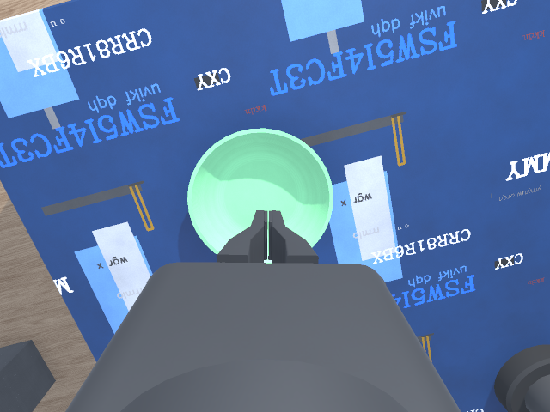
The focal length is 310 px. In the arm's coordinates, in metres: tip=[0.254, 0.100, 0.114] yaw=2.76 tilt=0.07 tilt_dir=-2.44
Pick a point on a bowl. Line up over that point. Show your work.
Bowl: pixel (259, 184)
Where the gripper would land: (265, 194)
Error right in the picture ~ -0.006 m
Error up in the picture ~ 0.009 m
Picture right, in the arm's axes = (cos(yaw), sin(yaw)) = (cos(2.76), sin(2.76)) = (-0.928, 0.372)
Picture up, in the arm's axes = (-sin(yaw), cos(yaw)) = (-0.372, -0.928)
Move = error right * picture right + error up * picture up = -0.006 * (-0.928, 0.372) + 0.009 * (-0.372, -0.928) = (0.002, -0.011) m
Target = tip + move = (0.254, 0.100) + (0.002, -0.011) = (0.256, 0.089) m
Distance to move = sqrt(0.002**2 + (-0.011)**2) = 0.011 m
Lined up already (within 0.02 m)? 0.011 < 0.02, so yes
